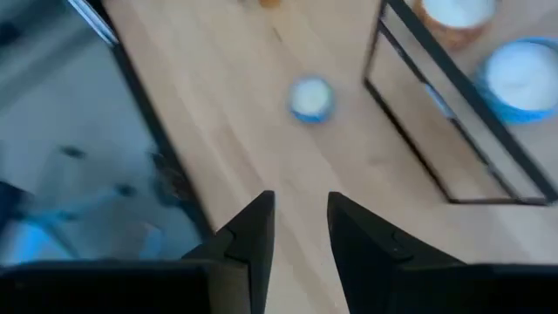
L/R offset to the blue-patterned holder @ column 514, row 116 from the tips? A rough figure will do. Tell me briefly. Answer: Roughly 16 centimeters to the right.
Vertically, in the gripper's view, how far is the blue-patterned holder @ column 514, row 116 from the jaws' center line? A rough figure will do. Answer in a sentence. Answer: Go 1 centimeter up.
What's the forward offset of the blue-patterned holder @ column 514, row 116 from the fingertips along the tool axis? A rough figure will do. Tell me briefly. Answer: 11 centimeters from the fingertips.
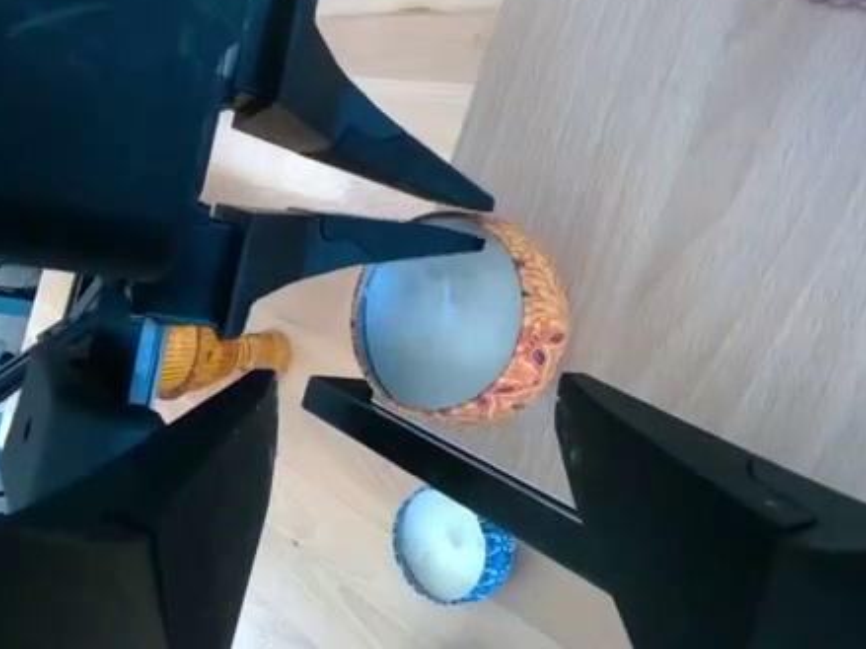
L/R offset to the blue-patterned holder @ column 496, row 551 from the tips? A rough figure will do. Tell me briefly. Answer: Roughly 6 centimeters to the right.
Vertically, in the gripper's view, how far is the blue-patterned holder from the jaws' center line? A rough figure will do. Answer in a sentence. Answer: Go 18 centimeters down.
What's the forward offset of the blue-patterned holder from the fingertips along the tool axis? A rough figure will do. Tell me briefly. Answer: 16 centimeters from the fingertips.
